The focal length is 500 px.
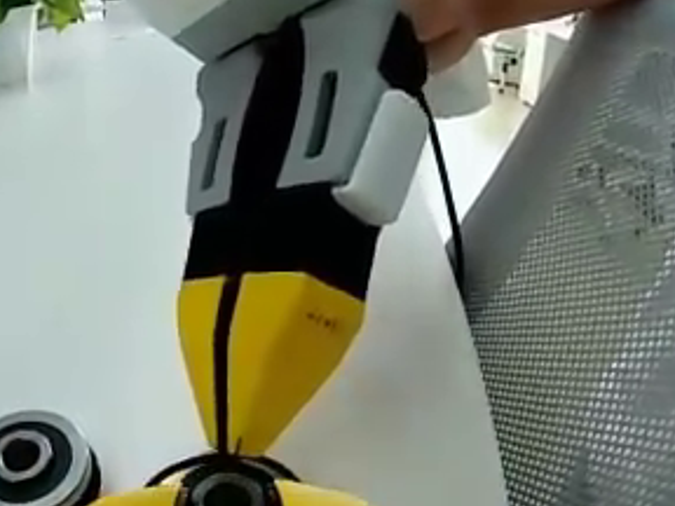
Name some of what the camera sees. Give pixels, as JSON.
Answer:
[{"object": "thin black rubber ring", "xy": [205, 457]}]

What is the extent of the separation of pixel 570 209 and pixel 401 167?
0.134 meters

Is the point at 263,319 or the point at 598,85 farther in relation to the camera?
the point at 598,85

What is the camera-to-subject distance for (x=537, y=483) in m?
0.163

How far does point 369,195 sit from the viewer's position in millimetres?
117

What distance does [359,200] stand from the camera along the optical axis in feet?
0.383

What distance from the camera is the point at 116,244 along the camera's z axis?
10.06 inches

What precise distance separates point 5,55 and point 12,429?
0.740 m

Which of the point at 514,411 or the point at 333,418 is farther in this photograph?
the point at 514,411

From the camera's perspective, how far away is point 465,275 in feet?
0.892

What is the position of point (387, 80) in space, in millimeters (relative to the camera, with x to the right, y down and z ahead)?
(14, -43, 120)

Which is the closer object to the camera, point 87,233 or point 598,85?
point 598,85

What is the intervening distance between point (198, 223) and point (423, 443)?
0.357ft

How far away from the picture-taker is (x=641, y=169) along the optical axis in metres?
0.186

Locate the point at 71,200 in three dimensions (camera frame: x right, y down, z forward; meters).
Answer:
(-0.177, -0.037, 0.297)

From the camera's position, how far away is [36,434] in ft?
0.399

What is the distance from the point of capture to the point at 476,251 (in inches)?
10.66

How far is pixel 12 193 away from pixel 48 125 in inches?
7.04
